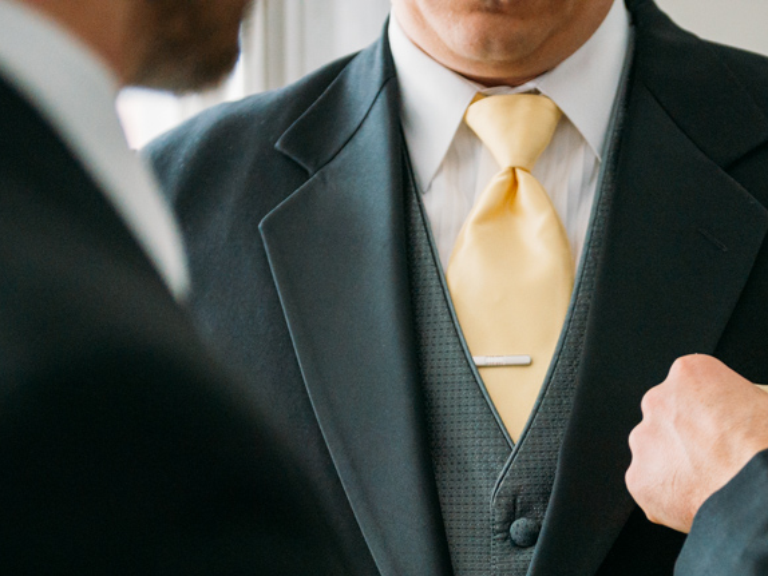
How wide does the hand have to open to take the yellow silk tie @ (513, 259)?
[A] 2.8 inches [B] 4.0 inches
A
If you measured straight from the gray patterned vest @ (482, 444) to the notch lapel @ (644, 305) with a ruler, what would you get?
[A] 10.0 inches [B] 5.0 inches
B
